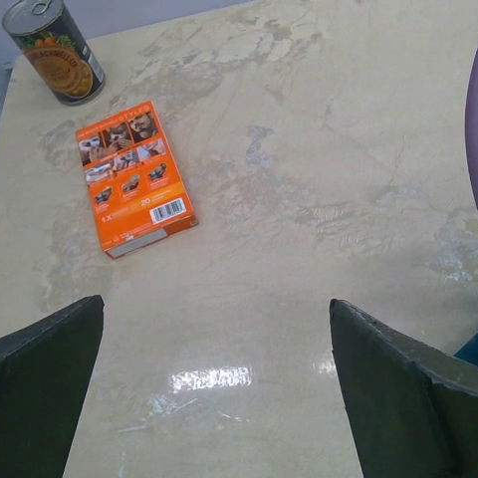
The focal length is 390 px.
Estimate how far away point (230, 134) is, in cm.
45.0
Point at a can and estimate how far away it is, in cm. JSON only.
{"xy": [41, 25], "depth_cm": 42.6}
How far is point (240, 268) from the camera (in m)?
0.37
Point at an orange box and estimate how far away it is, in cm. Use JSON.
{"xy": [140, 201], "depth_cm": 39.9}
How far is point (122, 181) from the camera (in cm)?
41.4
